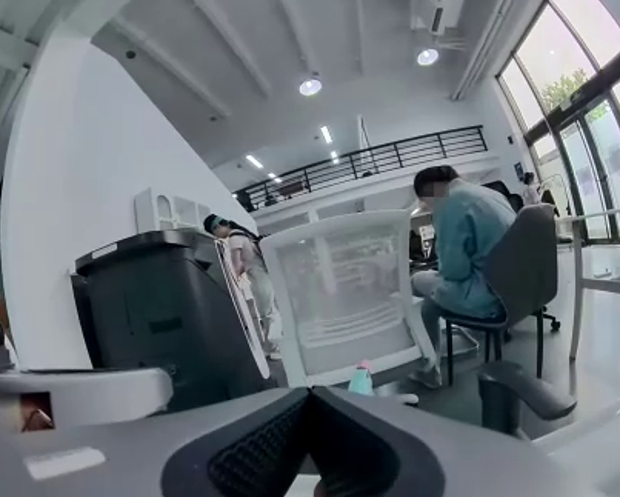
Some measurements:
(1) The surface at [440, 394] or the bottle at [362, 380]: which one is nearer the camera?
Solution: The bottle at [362, 380]
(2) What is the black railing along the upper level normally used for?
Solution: It keeps people from falling off the edge of the upper level.
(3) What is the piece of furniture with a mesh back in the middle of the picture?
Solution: A white office chair
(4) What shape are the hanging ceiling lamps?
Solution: Round
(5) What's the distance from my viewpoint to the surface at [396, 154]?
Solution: Around 506.2 centimetres
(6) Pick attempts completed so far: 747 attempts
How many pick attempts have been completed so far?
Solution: 747 attempts
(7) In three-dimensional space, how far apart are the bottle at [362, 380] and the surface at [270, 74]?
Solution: Around 609.7 centimetres
